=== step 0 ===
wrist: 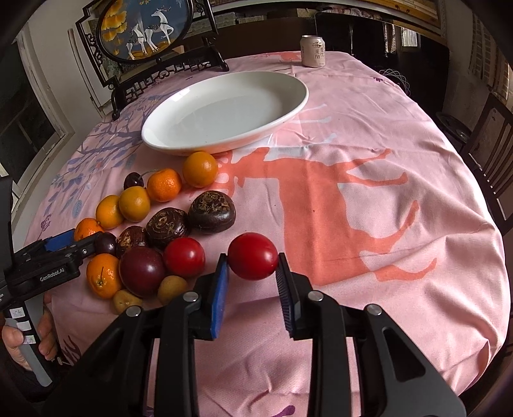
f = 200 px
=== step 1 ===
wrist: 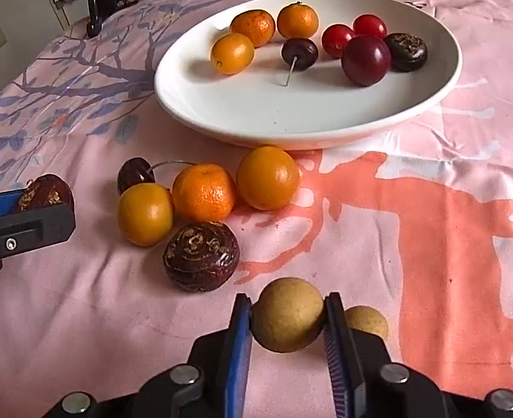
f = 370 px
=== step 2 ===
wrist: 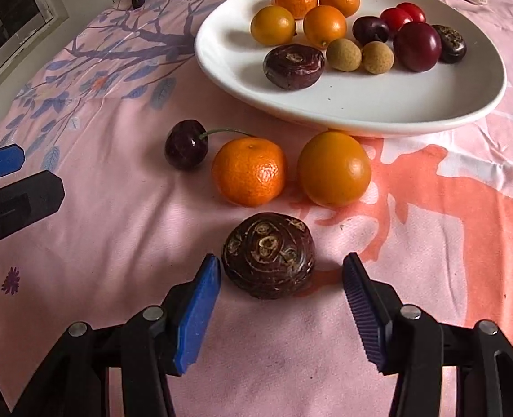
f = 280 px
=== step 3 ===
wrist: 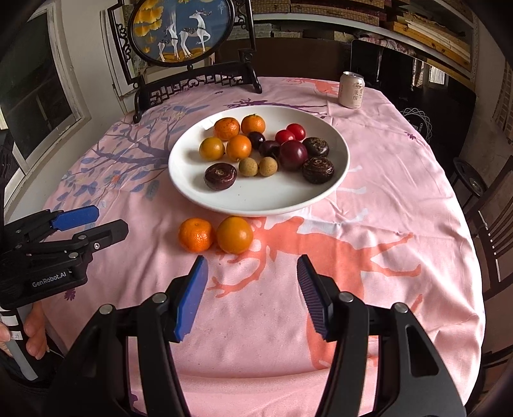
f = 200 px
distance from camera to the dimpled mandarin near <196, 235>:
19 cm
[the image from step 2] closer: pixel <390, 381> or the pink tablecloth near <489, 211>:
pixel <390, 381>
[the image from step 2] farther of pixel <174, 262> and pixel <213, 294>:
pixel <174, 262>
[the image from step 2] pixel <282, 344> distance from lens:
12 cm
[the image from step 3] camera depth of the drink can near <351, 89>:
37 cm
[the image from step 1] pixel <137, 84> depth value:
36 cm
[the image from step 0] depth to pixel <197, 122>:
28 cm
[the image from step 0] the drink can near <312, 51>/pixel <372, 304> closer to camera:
pixel <372, 304>
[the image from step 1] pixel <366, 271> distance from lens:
18 cm
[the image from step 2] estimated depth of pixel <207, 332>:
12 cm
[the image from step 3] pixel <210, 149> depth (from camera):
27 cm
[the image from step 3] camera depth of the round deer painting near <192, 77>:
48 cm
